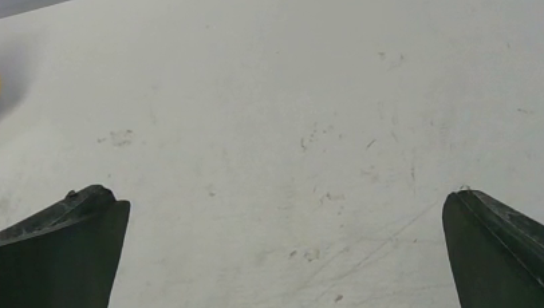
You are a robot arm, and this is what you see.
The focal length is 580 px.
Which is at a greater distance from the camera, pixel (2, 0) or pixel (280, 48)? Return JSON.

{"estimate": "pixel (2, 0)"}

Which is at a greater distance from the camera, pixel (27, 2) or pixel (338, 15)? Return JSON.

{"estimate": "pixel (27, 2)"}

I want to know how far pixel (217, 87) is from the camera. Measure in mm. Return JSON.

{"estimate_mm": 507}

